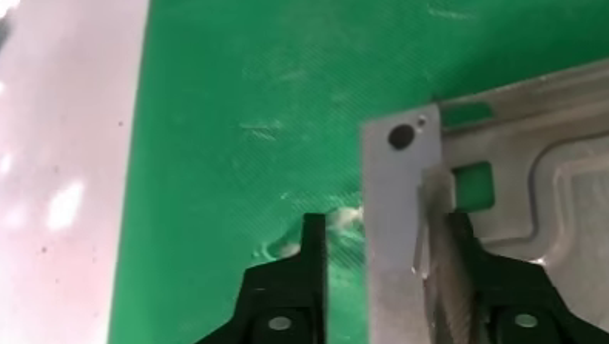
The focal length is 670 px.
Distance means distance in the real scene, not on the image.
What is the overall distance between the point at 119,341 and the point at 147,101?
0.311ft

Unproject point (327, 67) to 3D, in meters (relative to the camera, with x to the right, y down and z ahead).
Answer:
(0.008, -0.035, 0.231)

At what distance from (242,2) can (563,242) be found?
0.502 feet

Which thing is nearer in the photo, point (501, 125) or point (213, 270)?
point (501, 125)

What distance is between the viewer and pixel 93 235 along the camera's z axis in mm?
441

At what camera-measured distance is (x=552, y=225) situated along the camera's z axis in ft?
0.570

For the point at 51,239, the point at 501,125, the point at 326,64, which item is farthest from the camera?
the point at 51,239

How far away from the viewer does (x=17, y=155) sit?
20.32 inches

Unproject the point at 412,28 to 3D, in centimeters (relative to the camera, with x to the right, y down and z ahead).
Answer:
(3.5, -4.5, 21.6)

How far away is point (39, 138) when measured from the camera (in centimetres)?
50.6

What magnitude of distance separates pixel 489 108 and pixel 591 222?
0.143ft

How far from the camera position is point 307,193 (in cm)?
22.1

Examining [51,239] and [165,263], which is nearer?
[165,263]

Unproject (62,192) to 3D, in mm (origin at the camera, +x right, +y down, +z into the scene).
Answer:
(-167, 15, 472)

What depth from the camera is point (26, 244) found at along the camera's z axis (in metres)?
0.479

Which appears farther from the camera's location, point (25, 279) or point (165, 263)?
point (25, 279)

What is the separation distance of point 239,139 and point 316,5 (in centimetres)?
5.5

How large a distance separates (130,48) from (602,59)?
14.38 inches

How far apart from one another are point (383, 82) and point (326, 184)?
1.47 inches

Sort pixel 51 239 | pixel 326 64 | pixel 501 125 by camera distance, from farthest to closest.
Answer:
1. pixel 51 239
2. pixel 326 64
3. pixel 501 125

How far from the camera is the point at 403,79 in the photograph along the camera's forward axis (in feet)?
0.700

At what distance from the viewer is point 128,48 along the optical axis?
0.479 metres

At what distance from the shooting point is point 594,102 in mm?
177
